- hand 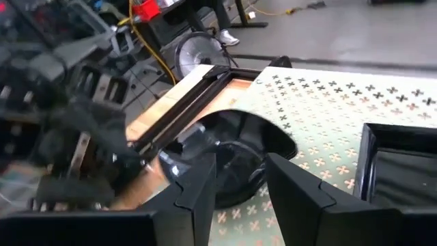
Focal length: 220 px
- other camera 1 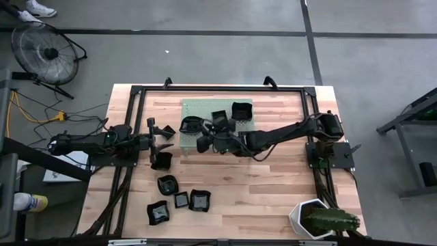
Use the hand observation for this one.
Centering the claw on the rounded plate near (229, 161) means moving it 0.006 m to the left and 0.028 m down.
